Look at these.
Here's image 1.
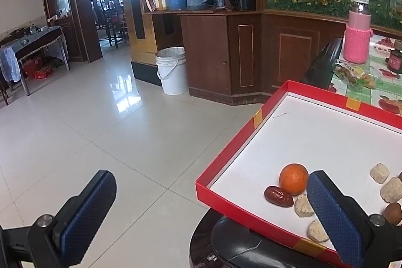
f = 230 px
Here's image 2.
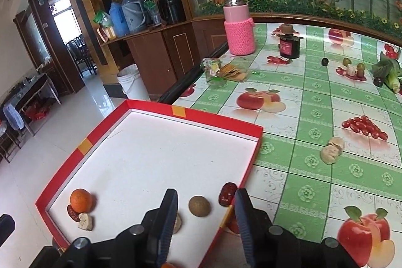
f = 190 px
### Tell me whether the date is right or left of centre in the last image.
left

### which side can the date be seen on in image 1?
right

